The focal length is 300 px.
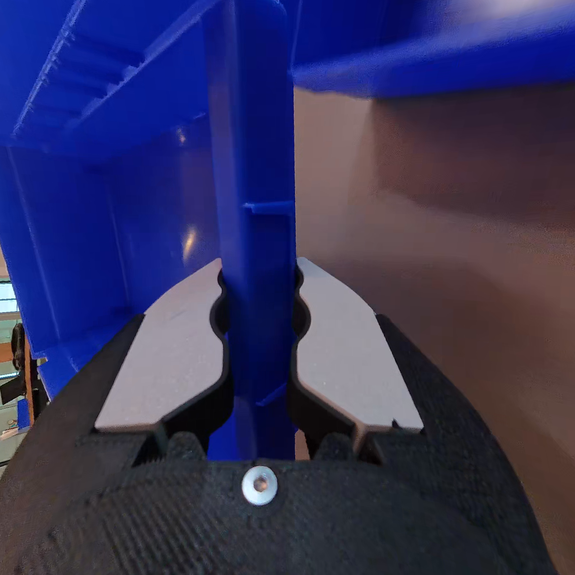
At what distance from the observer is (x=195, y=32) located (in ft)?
0.323

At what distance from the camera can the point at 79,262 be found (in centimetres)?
28.3

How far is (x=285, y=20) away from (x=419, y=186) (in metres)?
0.165

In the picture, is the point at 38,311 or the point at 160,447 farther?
the point at 38,311

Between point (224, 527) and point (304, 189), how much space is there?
30.8 cm

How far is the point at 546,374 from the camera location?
7.24 inches

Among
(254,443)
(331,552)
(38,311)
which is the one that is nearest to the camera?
(331,552)

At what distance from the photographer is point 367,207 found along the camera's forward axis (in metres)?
0.262

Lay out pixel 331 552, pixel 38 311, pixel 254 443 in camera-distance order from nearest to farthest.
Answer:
1. pixel 331 552
2. pixel 254 443
3. pixel 38 311

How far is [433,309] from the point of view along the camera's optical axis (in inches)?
8.93

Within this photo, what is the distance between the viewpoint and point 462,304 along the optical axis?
0.213 meters

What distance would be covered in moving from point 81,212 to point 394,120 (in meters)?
0.299

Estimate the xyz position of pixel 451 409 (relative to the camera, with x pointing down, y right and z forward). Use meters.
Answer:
(0.027, 0.036, 0.071)

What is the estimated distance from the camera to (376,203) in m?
0.256

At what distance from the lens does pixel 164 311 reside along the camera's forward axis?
0.091 m

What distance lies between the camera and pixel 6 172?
0.231 meters

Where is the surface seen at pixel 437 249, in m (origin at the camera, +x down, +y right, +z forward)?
(-0.028, 0.106, 0.222)

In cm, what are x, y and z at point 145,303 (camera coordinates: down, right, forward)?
(1.6, -14.7, 29.0)

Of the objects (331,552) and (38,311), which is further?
(38,311)

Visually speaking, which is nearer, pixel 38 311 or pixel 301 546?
pixel 301 546

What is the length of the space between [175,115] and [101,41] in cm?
6.4

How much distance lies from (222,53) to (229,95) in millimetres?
12

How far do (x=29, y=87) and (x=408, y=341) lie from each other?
0.219 metres
